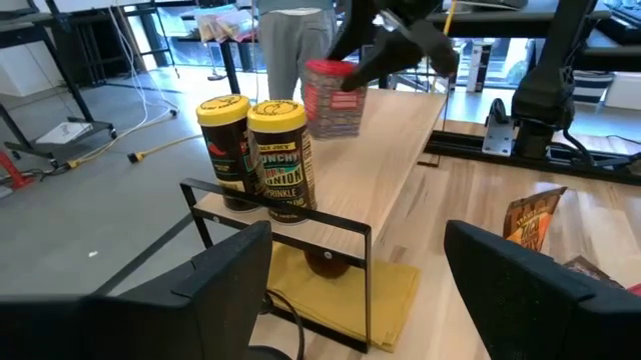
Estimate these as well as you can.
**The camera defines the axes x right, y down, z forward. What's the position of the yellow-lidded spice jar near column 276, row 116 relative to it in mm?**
(-37, -54, 258)

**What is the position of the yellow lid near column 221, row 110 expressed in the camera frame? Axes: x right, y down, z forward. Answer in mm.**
(-86, -62, 274)

